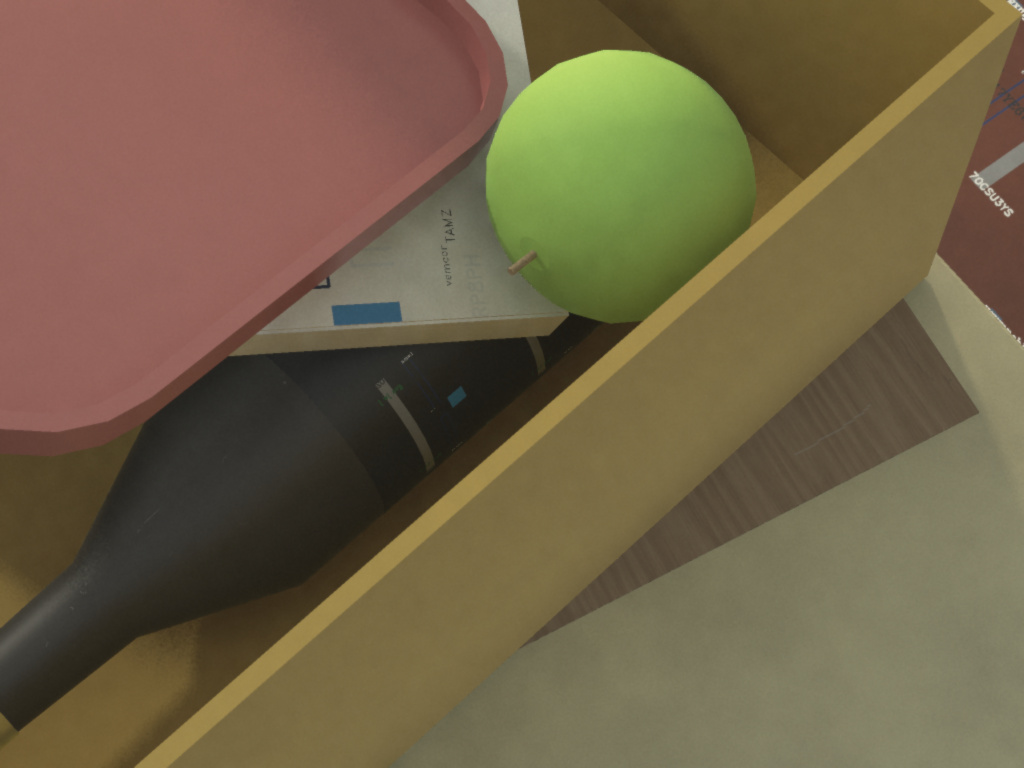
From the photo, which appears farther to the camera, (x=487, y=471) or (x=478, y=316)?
(x=478, y=316)

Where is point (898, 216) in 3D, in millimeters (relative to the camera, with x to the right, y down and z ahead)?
(123, -53, 671)

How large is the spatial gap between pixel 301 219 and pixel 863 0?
0.629 feet

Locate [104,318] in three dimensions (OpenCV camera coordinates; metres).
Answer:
(-0.112, -0.018, 0.576)

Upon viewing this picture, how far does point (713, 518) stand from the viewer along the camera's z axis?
729mm

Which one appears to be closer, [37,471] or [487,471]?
[487,471]

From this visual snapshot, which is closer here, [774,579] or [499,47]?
[499,47]

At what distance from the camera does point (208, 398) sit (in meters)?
0.669

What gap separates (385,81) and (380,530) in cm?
16.1

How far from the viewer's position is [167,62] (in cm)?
63.5

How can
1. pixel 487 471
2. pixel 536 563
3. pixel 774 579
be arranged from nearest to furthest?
pixel 487 471 < pixel 536 563 < pixel 774 579

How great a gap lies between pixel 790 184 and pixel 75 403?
1.048ft

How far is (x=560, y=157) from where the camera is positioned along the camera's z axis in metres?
0.604

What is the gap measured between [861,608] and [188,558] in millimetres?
229

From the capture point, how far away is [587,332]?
0.716 meters

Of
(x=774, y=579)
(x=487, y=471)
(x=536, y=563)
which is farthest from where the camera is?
(x=774, y=579)

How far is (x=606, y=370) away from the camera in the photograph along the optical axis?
1.858 feet

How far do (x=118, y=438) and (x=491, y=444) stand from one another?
0.432ft

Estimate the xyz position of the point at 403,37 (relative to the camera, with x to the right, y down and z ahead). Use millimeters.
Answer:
(-35, -110, 669)

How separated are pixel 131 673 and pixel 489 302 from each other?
179mm

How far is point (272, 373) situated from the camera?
0.669 m

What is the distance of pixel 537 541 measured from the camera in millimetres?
631

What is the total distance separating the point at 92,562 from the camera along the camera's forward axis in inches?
26.24
